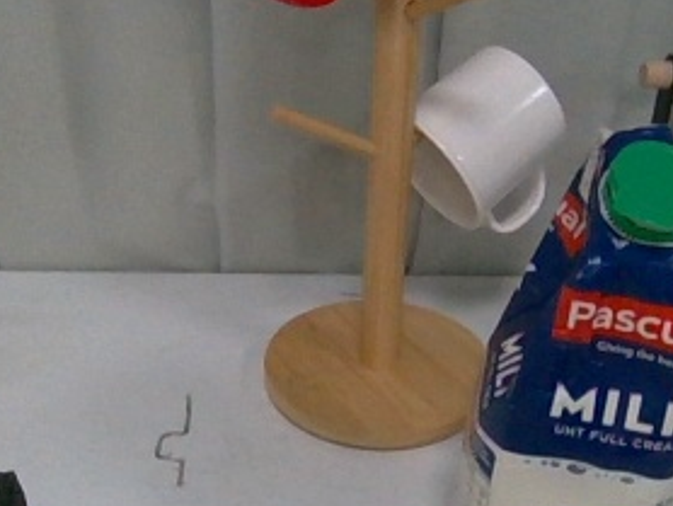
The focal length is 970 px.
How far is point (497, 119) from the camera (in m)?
0.469
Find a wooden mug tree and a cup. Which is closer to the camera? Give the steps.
Wooden mug tree: pixel (374, 374), depth ~ 52.7 cm
Cup: pixel (487, 122), depth ~ 46.8 cm
Compare the depths: 46.8 < 52.7
Answer: cup
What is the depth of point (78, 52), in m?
0.529
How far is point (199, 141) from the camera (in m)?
0.571
